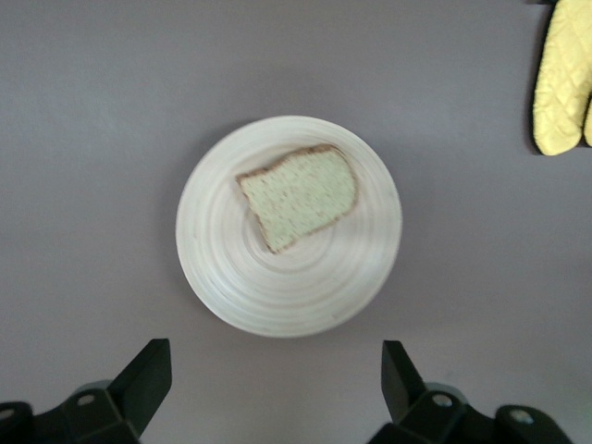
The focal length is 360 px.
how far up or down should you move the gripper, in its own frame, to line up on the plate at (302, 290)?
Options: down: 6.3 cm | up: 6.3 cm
down: 6.3 cm
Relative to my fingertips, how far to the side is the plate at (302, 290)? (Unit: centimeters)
right: 1.5 cm
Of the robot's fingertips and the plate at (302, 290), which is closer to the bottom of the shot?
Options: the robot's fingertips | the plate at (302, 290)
the robot's fingertips
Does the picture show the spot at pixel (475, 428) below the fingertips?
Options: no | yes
yes
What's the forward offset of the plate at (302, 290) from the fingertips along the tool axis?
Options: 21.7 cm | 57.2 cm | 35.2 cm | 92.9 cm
35.2 cm
